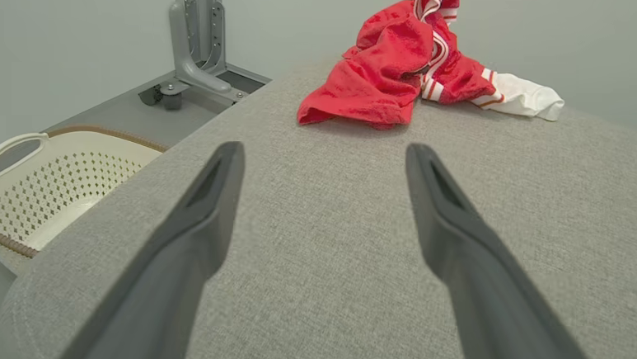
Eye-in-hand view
From this vantage point, how far off is the surface at (389, 165)? (in inches) Round it. Tell me briefly. From the lens, the surface at (389, 165) is about 13 in away.
From this vantage point, how far off is the surface at (191, 217)? (in inches) Round it. Tell me briefly. From the lens, the surface at (191, 217) is about 3 in away.
From this vantage point, how far off is the surface at (313, 291)? (in inches) Round it. Tell me briefly. From the lens, the surface at (313, 291) is about 10 in away.
From this vantage point, how far off is the surface at (236, 18)? (in inches) Round it. Tell me briefly. From the lens, the surface at (236, 18) is about 38 in away.
